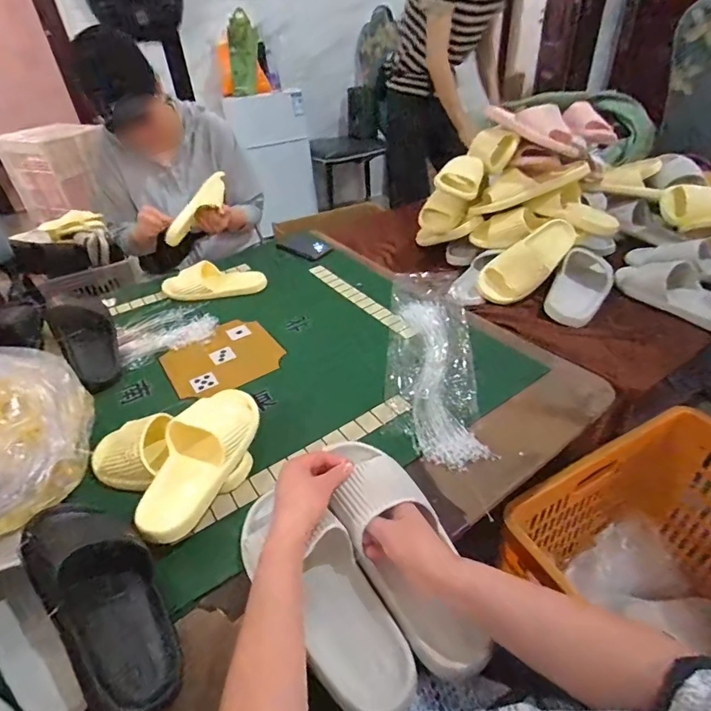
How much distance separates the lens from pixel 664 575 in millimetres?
923

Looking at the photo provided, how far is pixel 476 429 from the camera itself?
674 millimetres

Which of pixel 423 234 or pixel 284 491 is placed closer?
pixel 284 491

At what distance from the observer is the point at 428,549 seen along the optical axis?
1.439 ft

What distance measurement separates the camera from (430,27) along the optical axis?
56.95 inches

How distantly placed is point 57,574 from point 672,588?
111.3cm

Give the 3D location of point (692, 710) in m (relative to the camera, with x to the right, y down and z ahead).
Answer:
(0.246, 0.259, 0.317)

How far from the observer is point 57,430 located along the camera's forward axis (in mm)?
545

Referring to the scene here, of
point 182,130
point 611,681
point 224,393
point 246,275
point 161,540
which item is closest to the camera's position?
point 611,681

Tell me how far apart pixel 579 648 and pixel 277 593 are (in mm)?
275

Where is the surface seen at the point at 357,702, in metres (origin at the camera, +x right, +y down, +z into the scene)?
(0.002, 0.319, 0.399)

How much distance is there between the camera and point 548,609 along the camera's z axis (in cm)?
39.8

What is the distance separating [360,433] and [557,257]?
601 mm

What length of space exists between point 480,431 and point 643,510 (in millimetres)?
623

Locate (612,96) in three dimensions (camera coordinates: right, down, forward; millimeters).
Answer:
(1153, -1163, 1950)

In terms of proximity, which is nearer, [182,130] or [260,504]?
[260,504]

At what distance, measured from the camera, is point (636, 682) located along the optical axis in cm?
37.0

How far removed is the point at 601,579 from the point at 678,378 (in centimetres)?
45.0

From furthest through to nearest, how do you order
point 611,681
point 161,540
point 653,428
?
point 653,428 → point 161,540 → point 611,681

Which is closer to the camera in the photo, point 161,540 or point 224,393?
point 161,540

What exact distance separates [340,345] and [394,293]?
0.208 metres

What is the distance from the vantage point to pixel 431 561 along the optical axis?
42.7 cm

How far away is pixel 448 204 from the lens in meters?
1.059
